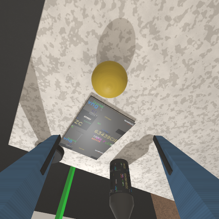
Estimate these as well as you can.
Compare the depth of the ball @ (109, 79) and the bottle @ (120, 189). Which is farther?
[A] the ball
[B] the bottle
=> [B]
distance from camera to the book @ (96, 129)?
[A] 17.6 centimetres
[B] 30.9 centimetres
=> [B]
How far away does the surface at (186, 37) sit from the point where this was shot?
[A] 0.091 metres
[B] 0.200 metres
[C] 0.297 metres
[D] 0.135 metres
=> [B]
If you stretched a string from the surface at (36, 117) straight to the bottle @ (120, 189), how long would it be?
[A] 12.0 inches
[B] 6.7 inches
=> [A]
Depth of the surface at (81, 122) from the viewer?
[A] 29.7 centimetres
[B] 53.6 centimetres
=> [A]
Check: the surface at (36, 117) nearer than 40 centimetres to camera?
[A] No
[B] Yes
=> [B]
